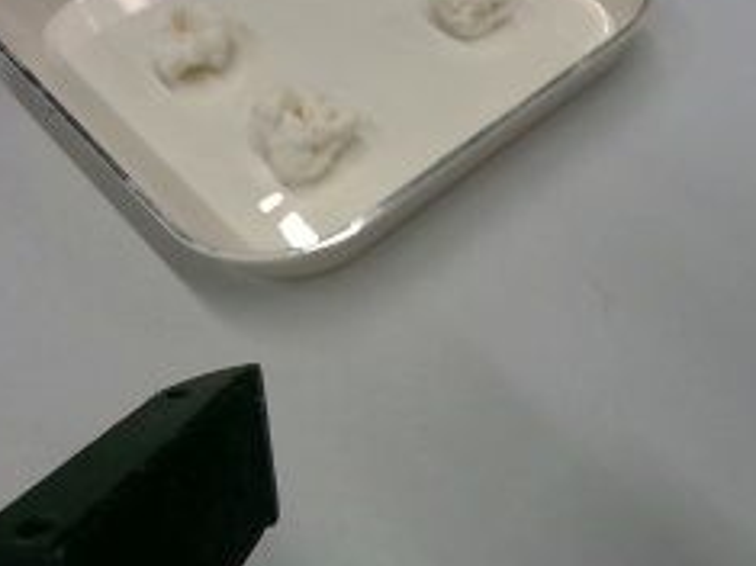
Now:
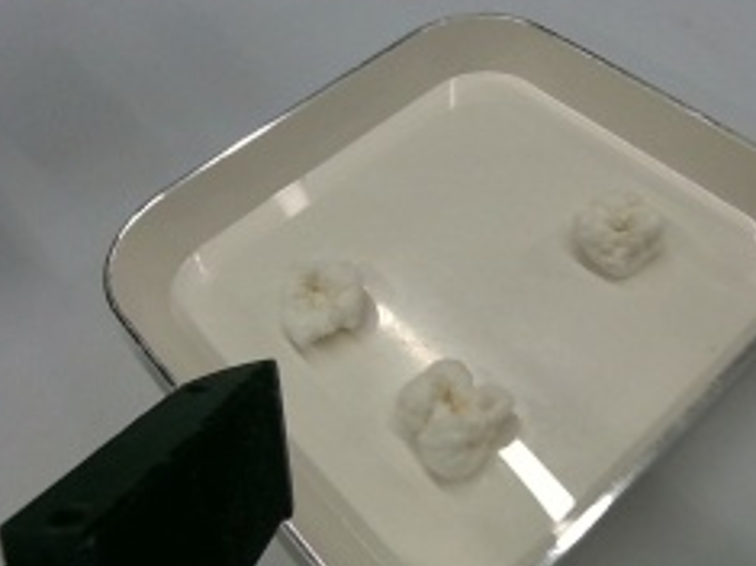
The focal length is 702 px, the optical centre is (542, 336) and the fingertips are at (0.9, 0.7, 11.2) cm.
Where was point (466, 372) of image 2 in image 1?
[316, 92]
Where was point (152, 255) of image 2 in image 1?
out of view
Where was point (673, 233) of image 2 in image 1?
[521, 4]
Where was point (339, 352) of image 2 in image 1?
[204, 87]
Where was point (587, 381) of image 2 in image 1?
[427, 114]
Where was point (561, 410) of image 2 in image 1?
[402, 135]
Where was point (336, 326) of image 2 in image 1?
[201, 57]
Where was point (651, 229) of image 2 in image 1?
out of view
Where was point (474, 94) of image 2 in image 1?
out of view
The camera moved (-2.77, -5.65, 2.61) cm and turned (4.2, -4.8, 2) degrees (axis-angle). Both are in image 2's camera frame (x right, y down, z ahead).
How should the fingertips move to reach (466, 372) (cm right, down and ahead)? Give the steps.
Same point in image 1: (316, 92)
Lens distortion: small
Without the rotation = (316, 92) rotated by (-4.2, 4.8, -2) degrees = (376, 160)
Parallax in y = 160 - 372 = -212 px
Pixels from centre = 160 - 336 = -176 px
Depth = (focal length * move down - pixels from centre * move ahead) / parallax = (702 * (-5.65) - (-176) * 2.61) / (-212) = (-3966.3 - (-459.36)) / (-212) = -3506.94 / (-212) = 16.5 cm
Right of the camera = (x - centre x) * depth / focal length = (466 - 542) * 16.5 / 702 = -1.8 cm
Down from the camera = (y - centre y) * depth / focal length = (372 - 336) * 16.5 / 702 = 0.8 cm
Offset = (right, down, depth) - fingertips = (-1.8, 0.8, 16.5) - (0.9, 0.7, 11.2) = (-2.7, 0.1, 5.3) cm
If I closed now, would that point be between the fingertips? no
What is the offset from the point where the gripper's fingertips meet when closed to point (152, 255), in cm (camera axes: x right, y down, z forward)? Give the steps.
Same point in image 1: out of view, so can't triangulate
Depth by eye ≈ 19.4 cm
Right of the camera = (x - centre x) * depth / focal length = (152 - 542) * 19.4 / 702 = -10.8 cm
Down from the camera = (y - centre y) * depth / focal length = (255 - 336) * 19.4 / 702 = -2.2 cm
Offset = (right, down, depth) - fingertips = (-10.8, -2.2, 19.4) - (0.9, 0.7, 11.2) = (-11.7, -2.9, 8.2) cm
If I closed now, would that point be between the fingertips? no
